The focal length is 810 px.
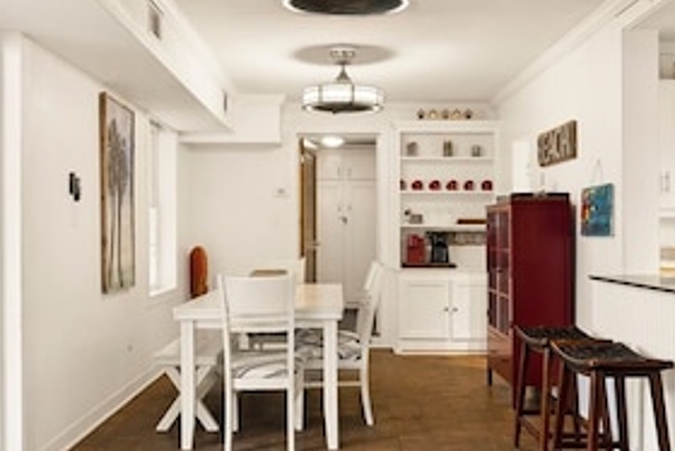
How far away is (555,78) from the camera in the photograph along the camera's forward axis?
6458mm

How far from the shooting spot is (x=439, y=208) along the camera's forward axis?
8.70 meters

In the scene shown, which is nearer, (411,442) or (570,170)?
(411,442)

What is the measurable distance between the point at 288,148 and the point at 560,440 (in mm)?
5212

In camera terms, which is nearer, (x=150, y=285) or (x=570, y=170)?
(x=570, y=170)

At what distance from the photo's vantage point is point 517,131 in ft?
25.7

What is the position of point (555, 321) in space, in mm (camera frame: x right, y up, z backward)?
(1568, -695, -5855)

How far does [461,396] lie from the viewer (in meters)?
6.03

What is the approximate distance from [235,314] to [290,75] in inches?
130

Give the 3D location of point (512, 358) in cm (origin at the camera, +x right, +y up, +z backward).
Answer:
(126, -96, -589)

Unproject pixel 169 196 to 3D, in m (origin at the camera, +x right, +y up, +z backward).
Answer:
(-1.61, 0.28, -7.80)

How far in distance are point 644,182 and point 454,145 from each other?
3.82 m

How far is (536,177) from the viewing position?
702cm

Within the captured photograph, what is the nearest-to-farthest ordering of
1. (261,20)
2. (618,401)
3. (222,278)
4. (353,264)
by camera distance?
1. (618,401)
2. (222,278)
3. (261,20)
4. (353,264)

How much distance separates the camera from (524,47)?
6.16 meters

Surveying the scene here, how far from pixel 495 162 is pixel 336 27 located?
3.43 meters

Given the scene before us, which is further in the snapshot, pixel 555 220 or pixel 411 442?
pixel 555 220

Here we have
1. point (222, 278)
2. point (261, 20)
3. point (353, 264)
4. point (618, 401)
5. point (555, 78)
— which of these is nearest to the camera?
point (618, 401)

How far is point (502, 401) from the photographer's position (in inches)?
231

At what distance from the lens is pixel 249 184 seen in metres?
8.65

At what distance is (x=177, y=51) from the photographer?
17.4 ft

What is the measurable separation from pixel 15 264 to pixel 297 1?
6.07ft

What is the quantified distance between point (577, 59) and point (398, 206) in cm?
289
